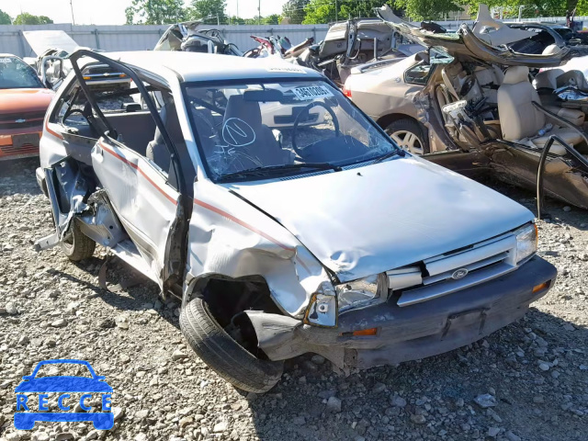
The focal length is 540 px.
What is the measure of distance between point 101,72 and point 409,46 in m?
8.91

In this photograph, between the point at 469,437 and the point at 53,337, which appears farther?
the point at 53,337

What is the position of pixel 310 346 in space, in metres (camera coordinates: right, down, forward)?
(0.08, 0.62, 2.65)

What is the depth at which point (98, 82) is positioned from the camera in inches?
199

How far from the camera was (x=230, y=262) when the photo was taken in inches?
112

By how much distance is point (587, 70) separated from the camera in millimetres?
6582

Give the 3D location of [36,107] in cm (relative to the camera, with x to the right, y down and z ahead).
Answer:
(-371, -162, 780)

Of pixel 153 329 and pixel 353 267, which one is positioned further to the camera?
pixel 153 329

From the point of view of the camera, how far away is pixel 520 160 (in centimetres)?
584

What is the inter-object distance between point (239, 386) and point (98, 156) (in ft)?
7.62

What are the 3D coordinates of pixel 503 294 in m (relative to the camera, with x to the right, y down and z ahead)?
(1.10, 0.39, 2.86)

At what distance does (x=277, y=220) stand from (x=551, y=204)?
4.40 metres

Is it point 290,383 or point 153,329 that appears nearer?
point 290,383

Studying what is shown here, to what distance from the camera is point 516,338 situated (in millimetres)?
3533

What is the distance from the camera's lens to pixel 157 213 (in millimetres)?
3430

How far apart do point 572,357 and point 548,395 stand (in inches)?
17.9

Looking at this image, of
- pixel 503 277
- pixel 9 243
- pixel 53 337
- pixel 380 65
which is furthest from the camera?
pixel 380 65

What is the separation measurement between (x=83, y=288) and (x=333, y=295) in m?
2.70

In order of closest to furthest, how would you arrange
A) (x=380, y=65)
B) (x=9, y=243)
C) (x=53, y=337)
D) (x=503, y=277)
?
(x=503, y=277) → (x=53, y=337) → (x=9, y=243) → (x=380, y=65)

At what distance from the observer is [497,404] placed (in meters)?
2.95

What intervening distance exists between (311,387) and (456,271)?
1.06 meters

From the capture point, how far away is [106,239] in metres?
4.25

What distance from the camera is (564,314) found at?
3863 millimetres
